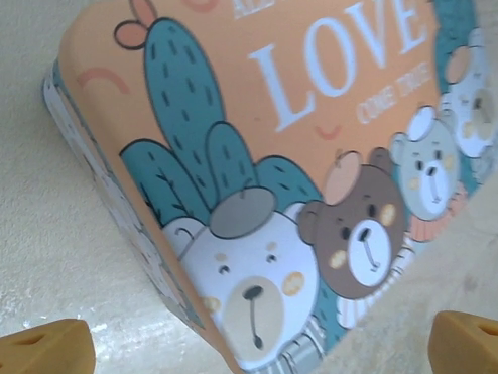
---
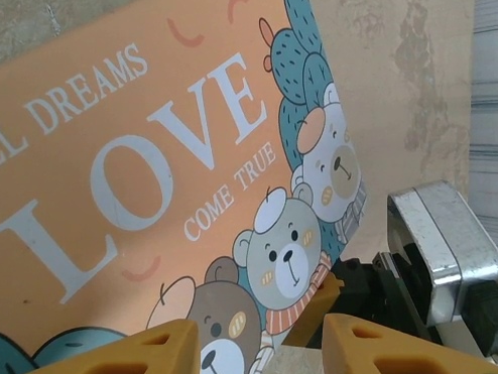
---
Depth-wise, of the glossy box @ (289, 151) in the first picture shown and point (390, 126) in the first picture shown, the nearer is the glossy box @ (289, 151) in the first picture shown.
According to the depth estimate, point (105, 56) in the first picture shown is 0.091 meters from the camera.
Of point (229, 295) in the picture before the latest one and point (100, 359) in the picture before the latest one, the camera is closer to point (229, 295) in the picture before the latest one.
